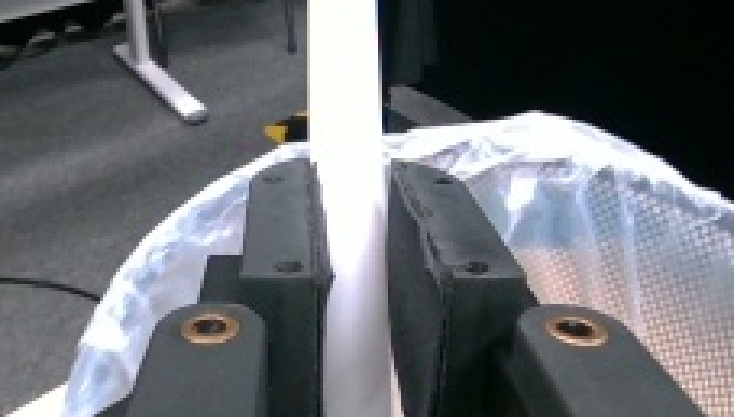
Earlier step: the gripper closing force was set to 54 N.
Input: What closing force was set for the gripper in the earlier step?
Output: 54 N
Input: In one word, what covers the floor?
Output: Carpet
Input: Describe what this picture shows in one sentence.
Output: A dark gripper has a long white object between its jaws, above a mesh bin lined with a pale plastic bag on a grey floor.
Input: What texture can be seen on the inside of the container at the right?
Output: A fine mesh grid
Input: Say the depth of the thin white stick located at (347, 43).
Output: 0.12 m
